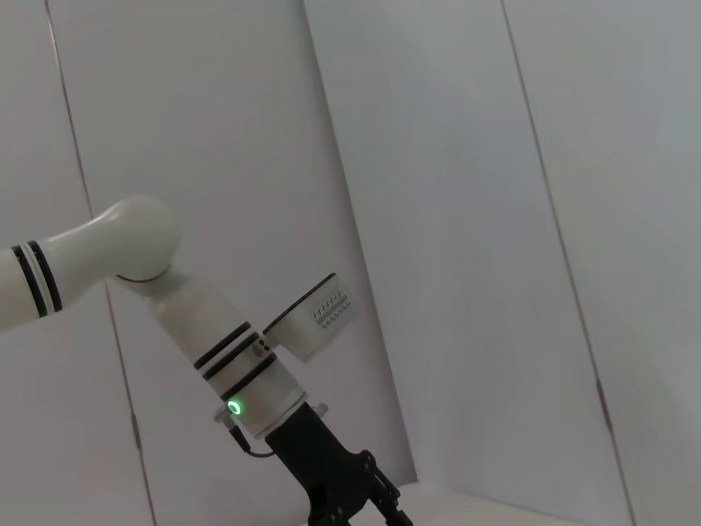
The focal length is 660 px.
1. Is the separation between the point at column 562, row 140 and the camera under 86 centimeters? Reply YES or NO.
YES
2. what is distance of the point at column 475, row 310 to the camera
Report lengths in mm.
Approximately 771 millimeters.
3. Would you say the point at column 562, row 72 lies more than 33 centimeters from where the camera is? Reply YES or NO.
YES
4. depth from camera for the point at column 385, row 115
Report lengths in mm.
860 millimeters from the camera.
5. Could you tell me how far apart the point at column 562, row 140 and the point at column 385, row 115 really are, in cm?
About 30.3 centimeters, straight-line.
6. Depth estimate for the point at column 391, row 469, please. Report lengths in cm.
About 96.8 centimeters.
